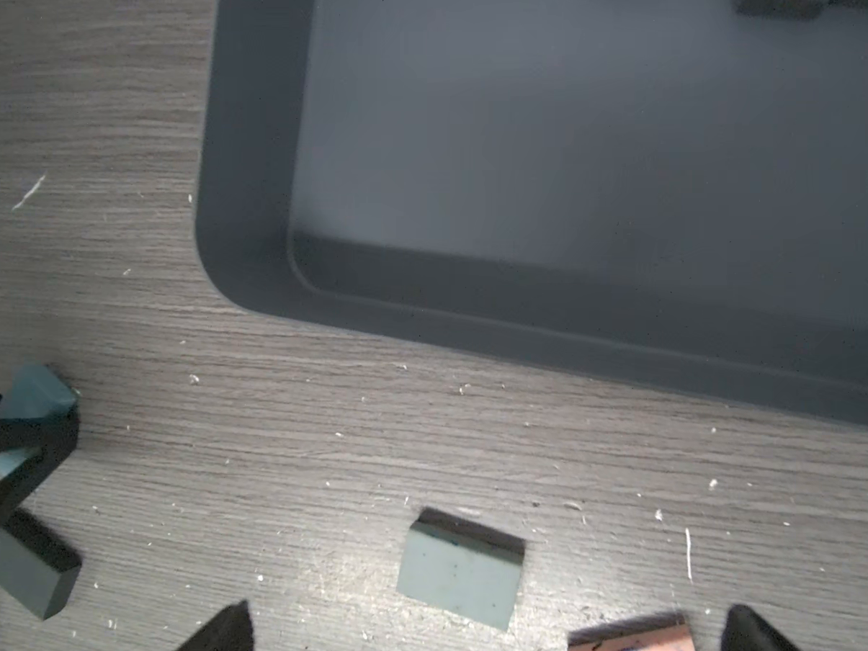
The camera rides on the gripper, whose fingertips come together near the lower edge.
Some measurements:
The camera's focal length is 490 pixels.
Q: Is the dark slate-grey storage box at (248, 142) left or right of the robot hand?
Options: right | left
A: left
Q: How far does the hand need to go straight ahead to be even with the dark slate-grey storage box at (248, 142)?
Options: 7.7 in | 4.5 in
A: 4.5 in
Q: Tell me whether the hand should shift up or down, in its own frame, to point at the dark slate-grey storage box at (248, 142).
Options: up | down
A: up
